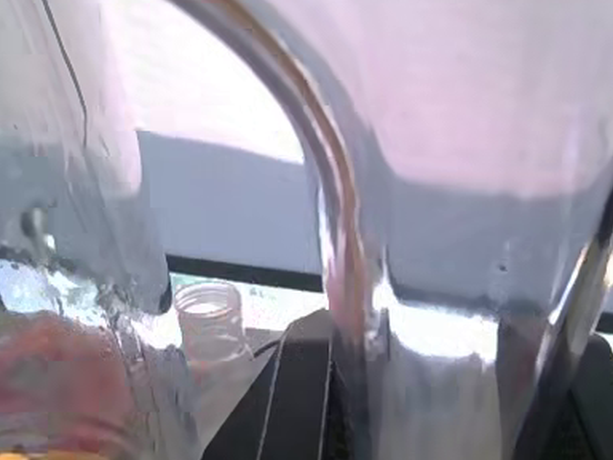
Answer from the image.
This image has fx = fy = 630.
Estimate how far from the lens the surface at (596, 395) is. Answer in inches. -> The surface at (596, 395) sits 2.6 in from the camera.
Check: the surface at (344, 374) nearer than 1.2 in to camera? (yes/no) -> No
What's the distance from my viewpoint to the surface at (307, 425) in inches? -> The picture puts the surface at (307, 425) at a depth of 2.6 in.
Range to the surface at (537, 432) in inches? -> Along the camera's viewing axis, the surface at (537, 432) is 2.7 in out.
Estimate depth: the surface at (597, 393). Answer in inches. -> In this image, the depth of the surface at (597, 393) is roughly 2.6 in.
